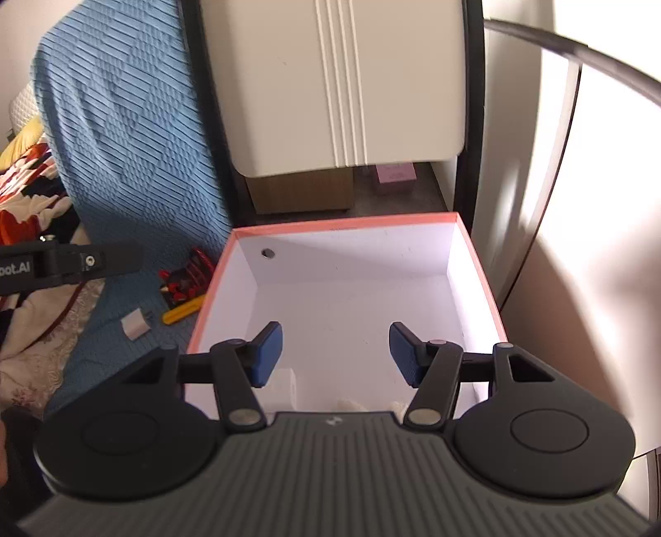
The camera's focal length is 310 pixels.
Q1. Quick one: the point at (493, 464) nearer the lens than the point at (313, 34)? Answer in JSON.
A1. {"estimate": true}

Q2. I'm checking: the point at (120, 70) further than 10 cm from the camera? Answer in JSON.
A2. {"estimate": true}

Q3. Which lies at a shorter distance from the camera: the point at (271, 497) or the point at (178, 159)? Answer in JSON.
A3. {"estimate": "point at (271, 497)"}

Q4. So how far away from us is the point at (251, 165) in this picture? (in centimeters) Answer in JSON.
A4. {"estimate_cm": 36.8}

Q5. How far is the point at (140, 43) from me, looking through this camera? (in centimeters) Answer in JSON.
A5. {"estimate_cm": 26.0}

